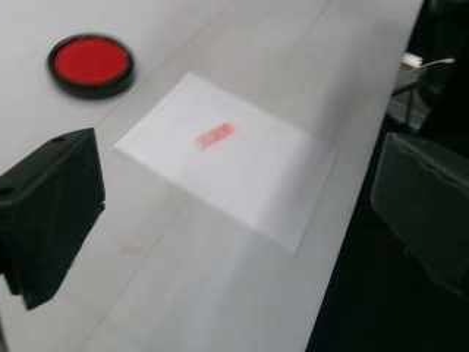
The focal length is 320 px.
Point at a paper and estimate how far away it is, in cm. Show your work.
Location: (248, 163)
Edges: (153, 108), (315, 202)
Apparent size = √((315 − 153)² + (202 − 108)²) = 187 px
Actual size ≈ 14.8 cm
Distance = focal length × actual size ÷ apparent size = 320 × 14.8 ÷ 187 = 25.3 cm
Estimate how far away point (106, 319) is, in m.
0.18
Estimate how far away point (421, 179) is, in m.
0.08
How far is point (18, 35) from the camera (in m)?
0.28
